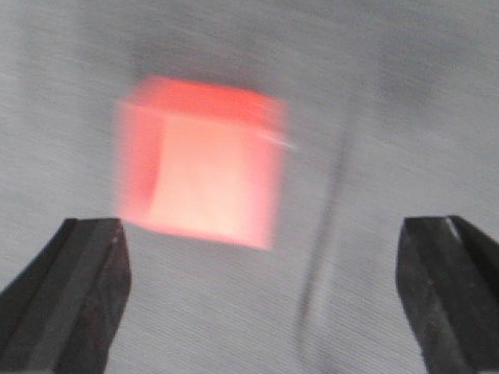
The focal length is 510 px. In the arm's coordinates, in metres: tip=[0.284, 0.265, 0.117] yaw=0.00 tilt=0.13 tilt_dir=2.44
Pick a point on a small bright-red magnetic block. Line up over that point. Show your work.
Small bright-red magnetic block: at (199, 145)
Where the gripper would land: (270, 165)
Error right in the image ≈ -0.020 m
Error up in the image ≈ 0.011 m
Image right, in the arm's axes = (cos(yaw), sin(yaw)) = (cos(0.00), sin(0.00)) = (1.000, 0.000)
Image up, in the arm's axes = (-sin(yaw), cos(yaw)) = (0.000, 1.000)
Move = error right · image right + error up · image up = -0.020 · (1.000, 0.000) + 0.011 · (0.000, 1.000) = (-0.020, 0.011) m
New position = tip + move = (0.284, 0.265) + (-0.020, 0.011) = (0.264, 0.276) m
Distance to move = √((-0.020)² + 0.011²) = 0.023 m
Already lined up (within 0.02 m)? 0.023 ≥ 0.02, so no
